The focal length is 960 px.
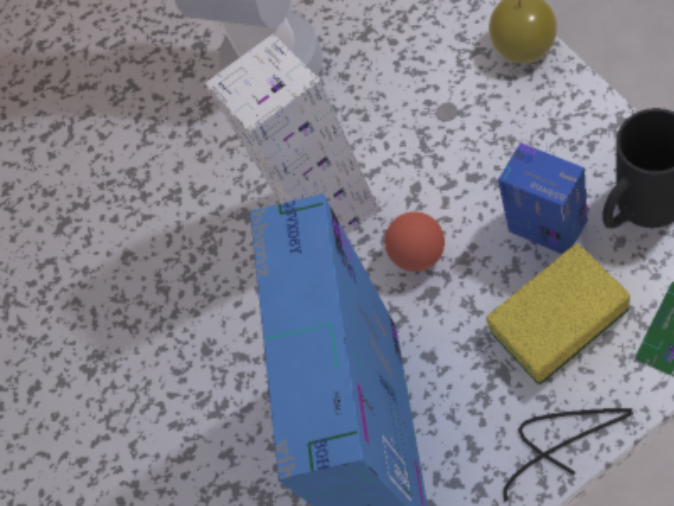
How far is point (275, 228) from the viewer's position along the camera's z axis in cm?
68.4

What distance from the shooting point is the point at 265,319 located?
0.653m

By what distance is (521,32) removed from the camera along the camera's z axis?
37.33 inches

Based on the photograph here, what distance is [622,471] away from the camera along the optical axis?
4.903ft

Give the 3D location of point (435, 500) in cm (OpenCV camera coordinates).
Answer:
(8.4, 21.3, 81.7)

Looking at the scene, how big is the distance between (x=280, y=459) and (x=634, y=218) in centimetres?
44.3

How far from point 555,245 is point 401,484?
11.51 inches

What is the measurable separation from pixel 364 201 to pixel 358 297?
0.230 meters

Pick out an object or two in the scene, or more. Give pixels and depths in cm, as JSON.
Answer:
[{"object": "box", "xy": [336, 378], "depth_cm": 62.0}, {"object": "ball", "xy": [415, 242], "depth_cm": 87.6}, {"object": "mug", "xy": [654, 152], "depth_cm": 87.9}]

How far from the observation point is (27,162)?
110.4 cm

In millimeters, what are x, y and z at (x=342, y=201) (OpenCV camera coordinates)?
(7, -48, 916)

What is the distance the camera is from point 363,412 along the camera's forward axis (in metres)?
0.630

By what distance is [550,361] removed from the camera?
812mm

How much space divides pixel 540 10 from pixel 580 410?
0.406m

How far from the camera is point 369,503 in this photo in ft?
2.233
